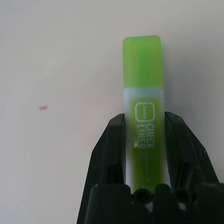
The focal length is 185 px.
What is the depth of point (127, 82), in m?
0.113
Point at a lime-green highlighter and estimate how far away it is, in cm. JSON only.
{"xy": [143, 93], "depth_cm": 11.1}
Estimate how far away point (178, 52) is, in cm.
14.5
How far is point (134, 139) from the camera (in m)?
0.109
